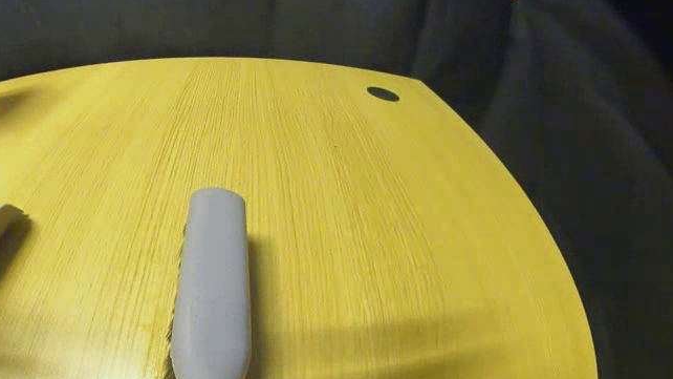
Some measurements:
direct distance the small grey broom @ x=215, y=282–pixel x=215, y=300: 0.9 cm
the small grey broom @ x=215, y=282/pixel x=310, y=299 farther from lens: Pixel x=310, y=299
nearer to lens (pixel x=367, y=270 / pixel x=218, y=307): Pixel x=218, y=307
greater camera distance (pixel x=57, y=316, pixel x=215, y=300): Pixel x=57, y=316
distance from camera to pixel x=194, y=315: 10.5 cm
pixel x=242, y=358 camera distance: 10.2 cm
